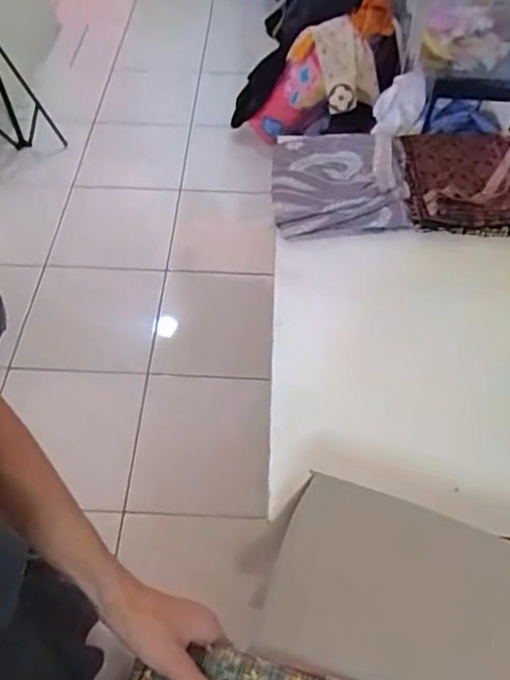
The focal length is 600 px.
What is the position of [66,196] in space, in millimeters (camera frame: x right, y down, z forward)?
(-720, -550, 2284)

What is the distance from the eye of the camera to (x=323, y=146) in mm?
1186

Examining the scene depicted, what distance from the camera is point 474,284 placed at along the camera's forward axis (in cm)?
106.4

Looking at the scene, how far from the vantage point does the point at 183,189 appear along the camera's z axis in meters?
2.35

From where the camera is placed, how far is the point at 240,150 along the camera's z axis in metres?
2.44

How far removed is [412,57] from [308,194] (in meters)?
0.43

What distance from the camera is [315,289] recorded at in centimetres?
104.8

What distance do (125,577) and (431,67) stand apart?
45.05 inches

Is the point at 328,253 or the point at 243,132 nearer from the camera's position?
the point at 328,253

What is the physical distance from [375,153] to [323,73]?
3.525ft

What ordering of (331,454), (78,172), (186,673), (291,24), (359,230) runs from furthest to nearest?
(78,172) > (291,24) > (359,230) > (331,454) > (186,673)

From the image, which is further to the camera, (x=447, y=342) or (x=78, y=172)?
(x=78, y=172)

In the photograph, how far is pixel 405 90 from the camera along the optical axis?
1366mm

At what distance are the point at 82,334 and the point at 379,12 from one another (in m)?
1.40

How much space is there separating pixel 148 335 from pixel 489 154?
45.95 inches

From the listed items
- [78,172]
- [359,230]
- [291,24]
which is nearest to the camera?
[359,230]

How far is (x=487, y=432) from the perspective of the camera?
887 millimetres

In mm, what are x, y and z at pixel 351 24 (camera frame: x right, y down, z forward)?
(321, -1052, 1966)

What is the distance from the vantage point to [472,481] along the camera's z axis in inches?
33.71

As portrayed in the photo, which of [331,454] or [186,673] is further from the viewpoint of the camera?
[331,454]

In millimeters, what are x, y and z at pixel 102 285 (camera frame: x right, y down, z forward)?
(-523, -188, 2065)

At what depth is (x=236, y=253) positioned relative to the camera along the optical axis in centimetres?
219.7

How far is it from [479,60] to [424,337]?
58.0cm
